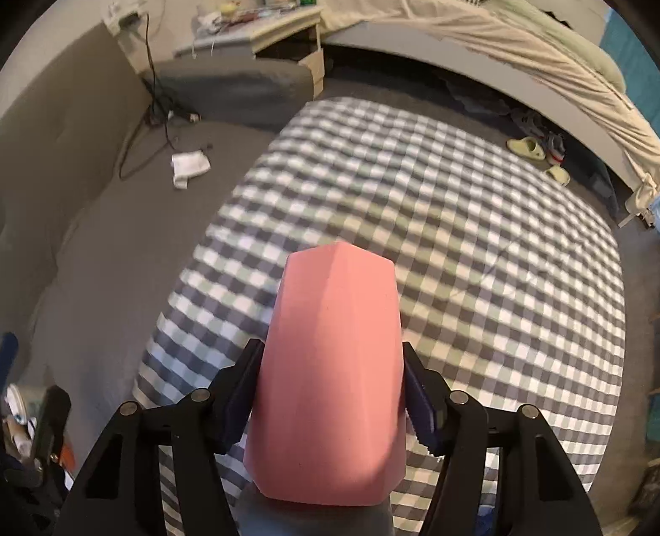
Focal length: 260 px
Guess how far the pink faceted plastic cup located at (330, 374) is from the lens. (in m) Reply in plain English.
Estimated at 0.08 metres.
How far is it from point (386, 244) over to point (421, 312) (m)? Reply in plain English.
Just about 0.05 metres.
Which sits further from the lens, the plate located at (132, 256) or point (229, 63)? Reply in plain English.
I don't see a plate.
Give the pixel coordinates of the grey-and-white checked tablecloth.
(478, 256)
